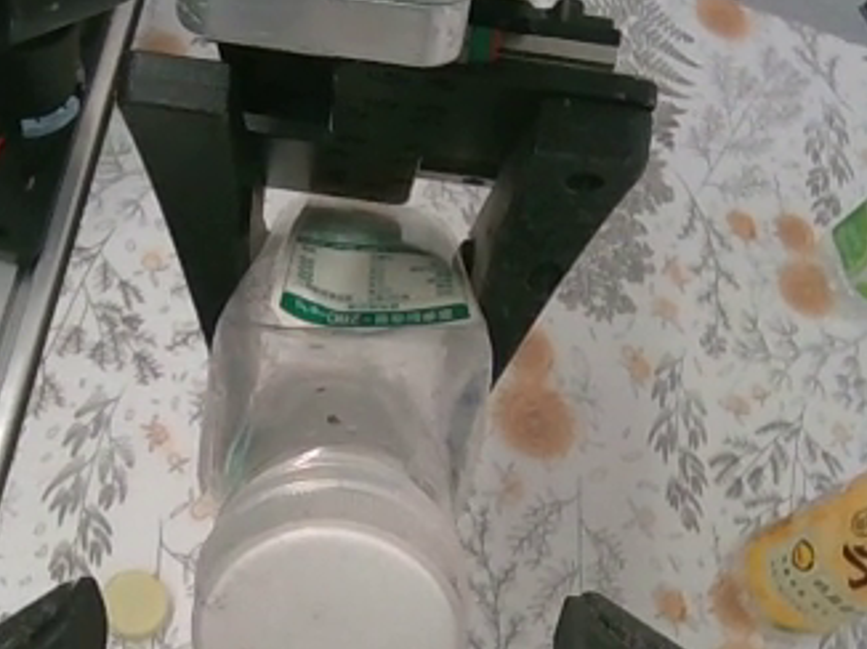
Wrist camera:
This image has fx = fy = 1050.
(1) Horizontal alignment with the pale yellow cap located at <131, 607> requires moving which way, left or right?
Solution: left
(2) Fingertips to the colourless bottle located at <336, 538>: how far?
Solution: around 1.4 centimetres
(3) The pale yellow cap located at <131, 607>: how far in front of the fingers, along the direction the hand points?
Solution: around 17.7 centimetres
